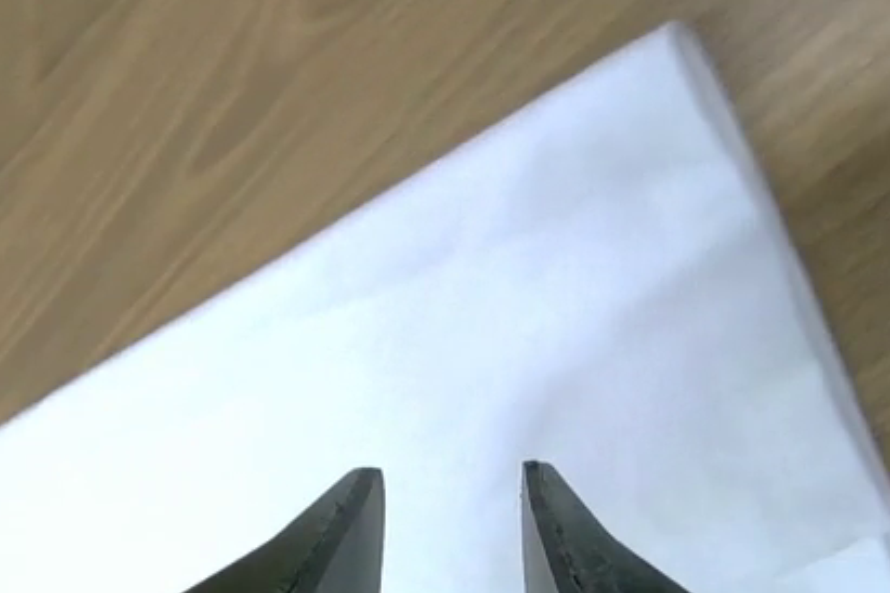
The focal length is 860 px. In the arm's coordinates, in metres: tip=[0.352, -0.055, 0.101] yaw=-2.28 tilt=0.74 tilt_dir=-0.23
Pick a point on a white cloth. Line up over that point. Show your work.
White cloth: at (579, 297)
Spot straight below the gripper: (576, 384)
Gap right in the picture ≈ 0.000 m
Gap up in the picture ≈ 0.023 m
Picture right, in the arm's axes = (cos(yaw), sin(yaw)) = (cos(-2.28), sin(-2.28)) = (-0.651, -0.759)
Picture up, in the arm's axes = (-sin(yaw), cos(yaw)) = (0.759, -0.651)
Move = gap right · picture right + gap up · picture up = 0.000 · (-0.651, -0.759) + 0.023 · (0.759, -0.651) = (0.017, -0.015) m
Target = tip + move = (0.352, -0.055) + (0.017, -0.015) = (0.369, -0.070) m
Length of the move = √(0.017² + (-0.015)²) = 0.023 m
Lined up before the move (within 0.02 m)? 0.023 ≥ 0.02, so no
